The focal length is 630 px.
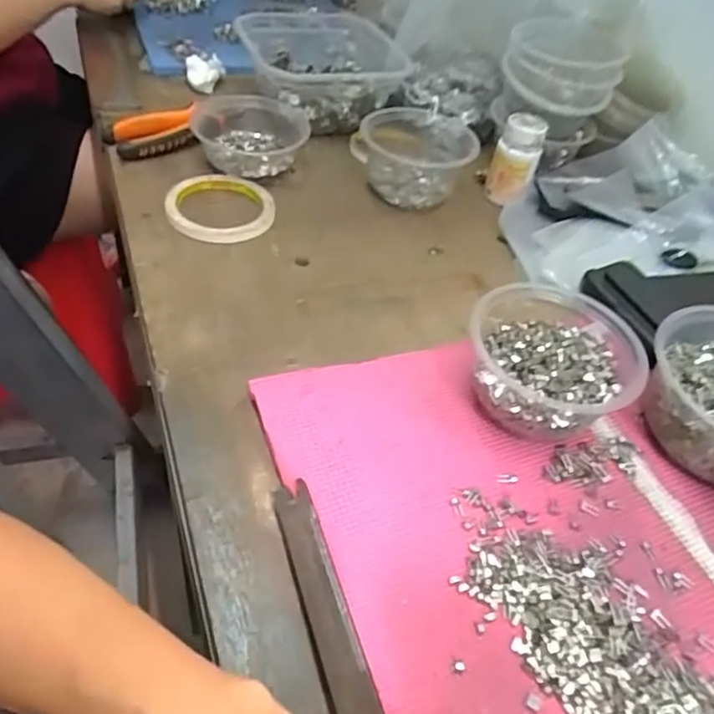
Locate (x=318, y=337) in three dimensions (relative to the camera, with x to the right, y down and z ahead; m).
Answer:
(-0.030, -0.015, 0.490)

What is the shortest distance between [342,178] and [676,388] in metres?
0.399

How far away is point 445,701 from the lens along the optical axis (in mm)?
310

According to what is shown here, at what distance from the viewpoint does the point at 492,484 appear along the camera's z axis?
40.0 cm

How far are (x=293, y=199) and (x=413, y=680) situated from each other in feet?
1.499

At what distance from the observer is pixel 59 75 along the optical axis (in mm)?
1038

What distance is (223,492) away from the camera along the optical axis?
38.3cm

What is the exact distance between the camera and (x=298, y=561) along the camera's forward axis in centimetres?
34.4

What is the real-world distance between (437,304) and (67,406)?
633 mm

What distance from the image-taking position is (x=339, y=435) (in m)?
0.409

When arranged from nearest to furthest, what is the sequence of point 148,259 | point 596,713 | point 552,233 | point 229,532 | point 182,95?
point 596,713, point 229,532, point 148,259, point 552,233, point 182,95

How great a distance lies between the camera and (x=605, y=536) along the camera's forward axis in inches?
15.08

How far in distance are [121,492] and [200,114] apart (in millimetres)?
602

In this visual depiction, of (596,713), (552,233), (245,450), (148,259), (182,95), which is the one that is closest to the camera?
(596,713)

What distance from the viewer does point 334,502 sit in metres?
0.379

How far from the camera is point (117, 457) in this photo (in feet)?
3.221

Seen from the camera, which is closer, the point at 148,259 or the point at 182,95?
the point at 148,259

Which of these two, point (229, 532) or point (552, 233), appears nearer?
point (229, 532)

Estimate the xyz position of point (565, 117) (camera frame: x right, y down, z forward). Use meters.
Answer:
(0.212, -0.243, 0.638)

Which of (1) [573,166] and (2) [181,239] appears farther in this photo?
(1) [573,166]

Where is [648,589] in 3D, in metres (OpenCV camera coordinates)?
(0.168, 0.134, 0.363)

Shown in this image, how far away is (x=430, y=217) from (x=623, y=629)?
0.406 m

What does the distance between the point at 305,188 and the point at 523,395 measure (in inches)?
13.91
